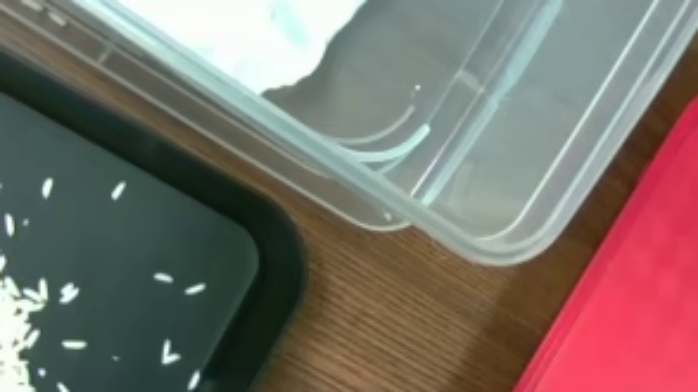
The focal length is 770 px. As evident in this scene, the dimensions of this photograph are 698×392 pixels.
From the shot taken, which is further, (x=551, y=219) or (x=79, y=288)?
(x=79, y=288)

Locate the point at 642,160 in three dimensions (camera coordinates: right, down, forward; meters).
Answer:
(0.123, -0.015, 0.312)

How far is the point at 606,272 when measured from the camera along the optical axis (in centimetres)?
30.5

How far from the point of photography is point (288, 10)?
25.7 centimetres

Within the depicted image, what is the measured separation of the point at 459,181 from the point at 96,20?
0.129 meters

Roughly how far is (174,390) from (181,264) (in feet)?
0.142

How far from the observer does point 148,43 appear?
232 millimetres

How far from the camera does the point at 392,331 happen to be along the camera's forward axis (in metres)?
0.288

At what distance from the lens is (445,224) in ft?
0.617

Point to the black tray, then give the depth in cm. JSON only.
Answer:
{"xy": [191, 234], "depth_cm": 27.2}

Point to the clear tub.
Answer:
[499, 117]

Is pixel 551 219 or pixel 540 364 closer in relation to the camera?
pixel 551 219

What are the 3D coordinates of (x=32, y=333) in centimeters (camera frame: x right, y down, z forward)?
(-9.9, 4.5, 26.0)

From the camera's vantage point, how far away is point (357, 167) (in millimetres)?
186

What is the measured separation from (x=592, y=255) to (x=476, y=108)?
77 millimetres

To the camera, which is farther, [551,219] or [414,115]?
[414,115]

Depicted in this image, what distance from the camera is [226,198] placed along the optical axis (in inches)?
10.79

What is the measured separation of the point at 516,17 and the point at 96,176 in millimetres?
160

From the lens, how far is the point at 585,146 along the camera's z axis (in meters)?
0.192
